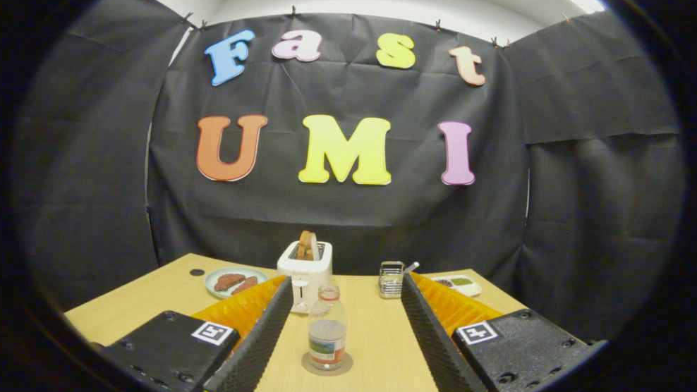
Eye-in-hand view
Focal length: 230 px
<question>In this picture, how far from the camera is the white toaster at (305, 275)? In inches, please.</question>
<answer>18.4 inches</answer>
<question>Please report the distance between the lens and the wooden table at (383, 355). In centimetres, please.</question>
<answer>33.2 centimetres</answer>
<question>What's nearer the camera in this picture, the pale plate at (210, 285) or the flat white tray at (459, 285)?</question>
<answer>The pale plate</answer>
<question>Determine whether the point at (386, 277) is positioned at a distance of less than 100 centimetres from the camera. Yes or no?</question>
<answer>Yes</answer>
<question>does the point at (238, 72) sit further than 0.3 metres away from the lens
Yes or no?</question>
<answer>Yes</answer>
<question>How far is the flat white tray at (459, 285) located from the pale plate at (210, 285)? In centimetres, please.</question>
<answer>74.5 centimetres</answer>
